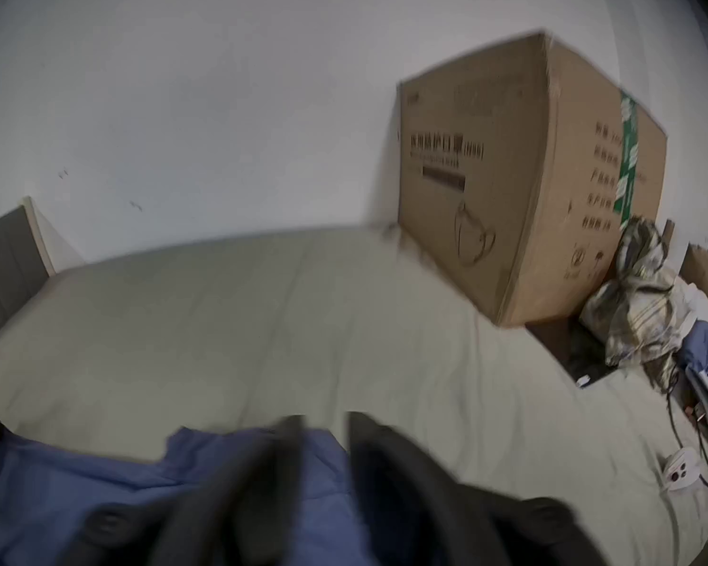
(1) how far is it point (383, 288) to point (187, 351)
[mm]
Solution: 374 mm.
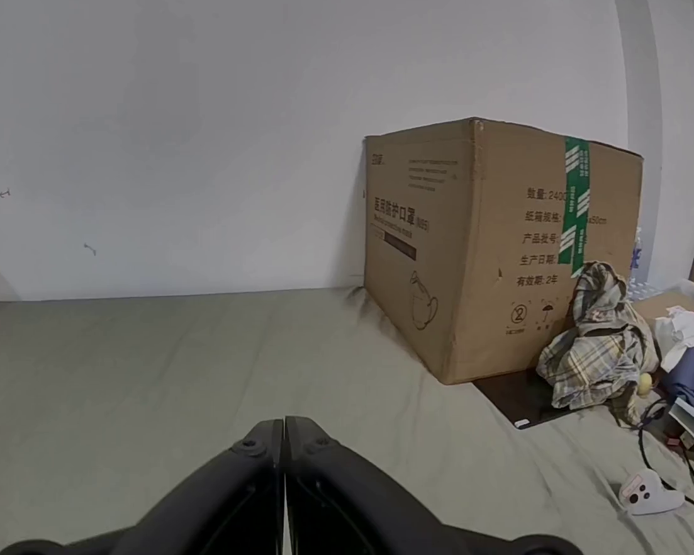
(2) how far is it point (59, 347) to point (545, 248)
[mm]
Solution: 1107 mm.
